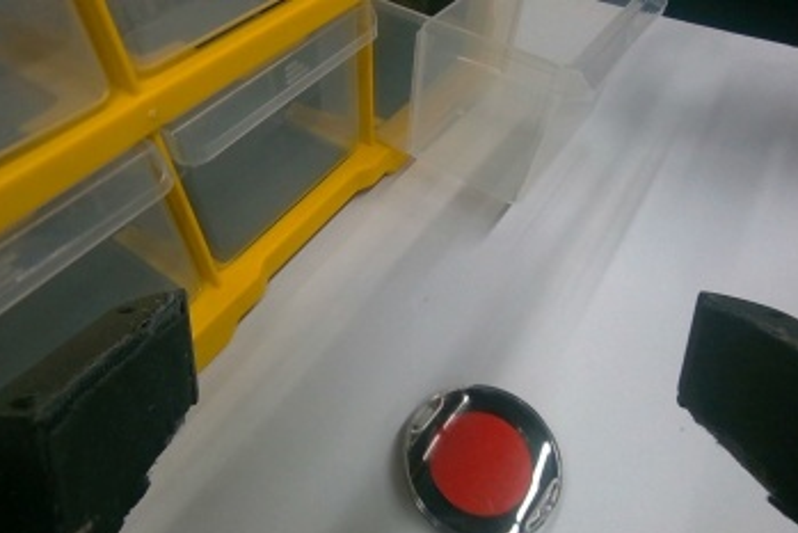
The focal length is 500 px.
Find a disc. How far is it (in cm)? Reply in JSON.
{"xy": [481, 458], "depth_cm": 19.9}
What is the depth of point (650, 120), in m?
0.35
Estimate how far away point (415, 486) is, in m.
0.19
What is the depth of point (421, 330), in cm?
24.5
